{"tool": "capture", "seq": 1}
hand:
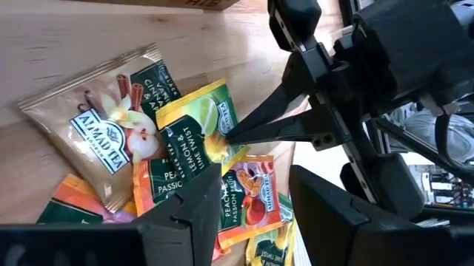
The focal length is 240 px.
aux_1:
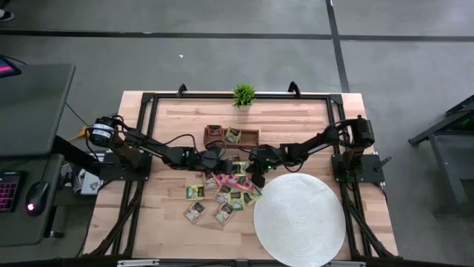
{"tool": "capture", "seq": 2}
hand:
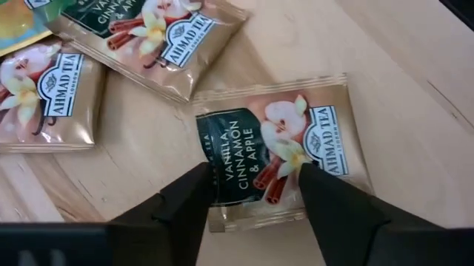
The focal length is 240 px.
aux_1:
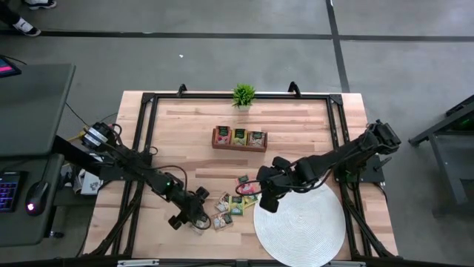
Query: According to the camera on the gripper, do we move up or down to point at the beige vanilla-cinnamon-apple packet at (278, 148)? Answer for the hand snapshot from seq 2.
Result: Up.
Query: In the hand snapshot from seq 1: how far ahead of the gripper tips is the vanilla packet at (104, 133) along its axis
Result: 2.0 centimeters.
